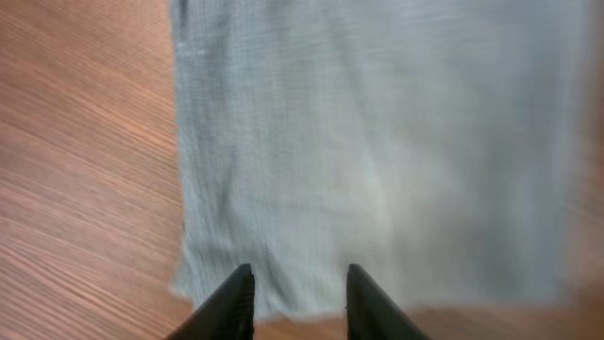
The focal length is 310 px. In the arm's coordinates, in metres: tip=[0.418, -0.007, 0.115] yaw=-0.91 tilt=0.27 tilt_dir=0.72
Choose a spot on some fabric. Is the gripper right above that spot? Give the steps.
Fabric: at (376, 113)
Where the gripper would land: (304, 186)
Gap right in the image ≈ 0.048 m
Gap up in the image ≈ 0.050 m
Image right, in the arm's axes = (cos(yaw), sin(yaw)) = (cos(-0.91), sin(-0.91)) = (0.614, -0.790)
Image up, in the arm's axes = (-sin(yaw), cos(yaw)) = (0.790, 0.614)
Move = gap right · image right + gap up · image up = 0.048 · (0.614, -0.790) + 0.050 · (0.790, 0.614) = (0.069, -0.007) m
New position = tip + move = (0.418, -0.007) + (0.069, -0.007) = (0.487, -0.014) m
Length of the move = √(0.069² + (-0.007)²) = 0.069 m
Lined up (within 0.02 m)? 0.069 ≥ 0.02, so no
